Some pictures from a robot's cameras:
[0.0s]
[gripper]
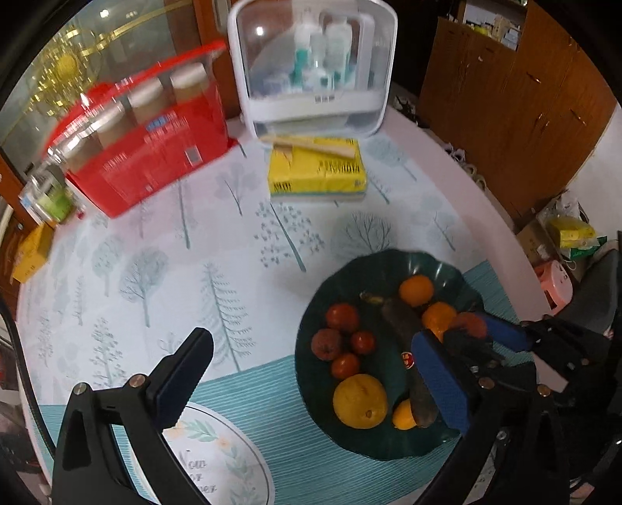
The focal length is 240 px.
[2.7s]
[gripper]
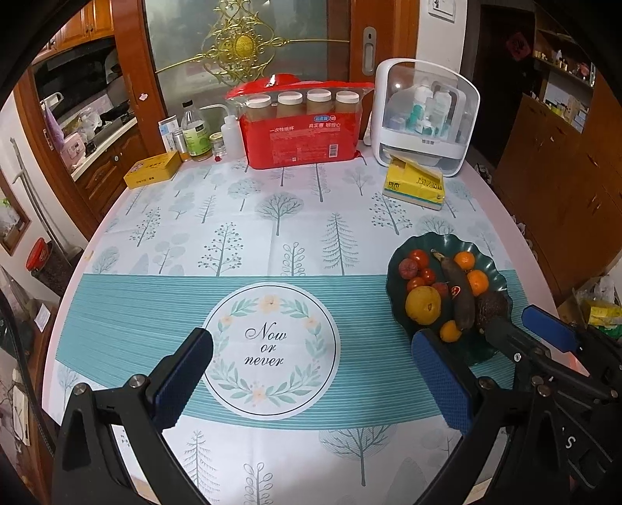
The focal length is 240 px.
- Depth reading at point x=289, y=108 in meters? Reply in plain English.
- Point x=289, y=108 has a depth from the camera of 0.44 metres.
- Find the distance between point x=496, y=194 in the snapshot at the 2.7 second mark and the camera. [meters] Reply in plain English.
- Point x=496, y=194 in the snapshot at the 2.7 second mark appears at a camera distance of 1.66 metres.
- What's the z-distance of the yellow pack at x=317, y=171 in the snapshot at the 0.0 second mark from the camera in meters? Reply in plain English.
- In camera coordinates, the yellow pack at x=317, y=171 in the snapshot at the 0.0 second mark has a depth of 0.30 metres.
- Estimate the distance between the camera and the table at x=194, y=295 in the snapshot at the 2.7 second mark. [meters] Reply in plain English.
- The scene depth at the table at x=194, y=295 in the snapshot at the 2.7 second mark is 0.36 metres.
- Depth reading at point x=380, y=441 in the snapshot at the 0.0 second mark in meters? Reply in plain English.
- The z-distance from the camera to point x=380, y=441 in the snapshot at the 0.0 second mark is 0.18 metres.
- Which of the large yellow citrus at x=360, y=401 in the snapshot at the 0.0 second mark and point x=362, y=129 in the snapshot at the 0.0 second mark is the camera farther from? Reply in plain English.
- Looking at the large yellow citrus at x=360, y=401 in the snapshot at the 0.0 second mark and point x=362, y=129 in the snapshot at the 0.0 second mark, the one further back is point x=362, y=129 in the snapshot at the 0.0 second mark.
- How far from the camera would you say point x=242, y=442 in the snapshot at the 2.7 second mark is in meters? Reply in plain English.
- Point x=242, y=442 in the snapshot at the 2.7 second mark is at a depth of 0.23 metres.
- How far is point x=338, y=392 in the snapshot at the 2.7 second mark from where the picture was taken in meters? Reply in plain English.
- Point x=338, y=392 in the snapshot at the 2.7 second mark lies at roughly 0.27 metres from the camera.
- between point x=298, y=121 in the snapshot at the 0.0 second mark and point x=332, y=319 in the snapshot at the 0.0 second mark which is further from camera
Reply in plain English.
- Between point x=298, y=121 in the snapshot at the 0.0 second mark and point x=332, y=319 in the snapshot at the 0.0 second mark, the one lying at greater depth is point x=298, y=121 in the snapshot at the 0.0 second mark.
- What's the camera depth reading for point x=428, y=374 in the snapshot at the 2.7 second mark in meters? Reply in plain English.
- From the lens, point x=428, y=374 in the snapshot at the 2.7 second mark is about 0.08 metres away.
